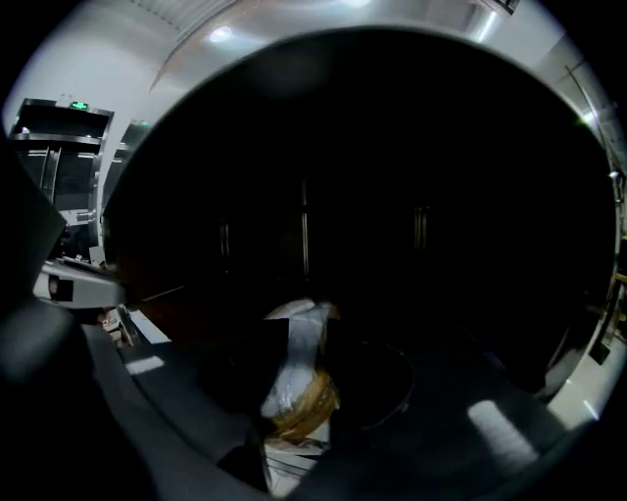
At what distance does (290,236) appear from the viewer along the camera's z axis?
0.495 metres

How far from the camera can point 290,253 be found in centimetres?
50.2
